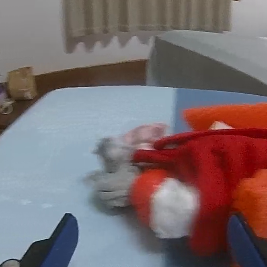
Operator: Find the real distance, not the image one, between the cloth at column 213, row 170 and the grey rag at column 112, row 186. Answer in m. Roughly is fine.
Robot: 0.1 m
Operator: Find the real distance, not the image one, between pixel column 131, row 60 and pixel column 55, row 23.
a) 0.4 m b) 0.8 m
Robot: b) 0.8 m
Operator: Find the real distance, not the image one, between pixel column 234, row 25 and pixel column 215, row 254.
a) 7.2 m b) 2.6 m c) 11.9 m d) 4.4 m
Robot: b) 2.6 m
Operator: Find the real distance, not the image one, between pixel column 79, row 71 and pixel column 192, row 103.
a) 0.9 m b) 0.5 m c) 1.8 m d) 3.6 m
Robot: c) 1.8 m
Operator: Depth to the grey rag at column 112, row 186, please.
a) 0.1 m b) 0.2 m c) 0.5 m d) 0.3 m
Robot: b) 0.2 m
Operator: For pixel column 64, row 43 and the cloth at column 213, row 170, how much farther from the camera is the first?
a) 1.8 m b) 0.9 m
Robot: a) 1.8 m
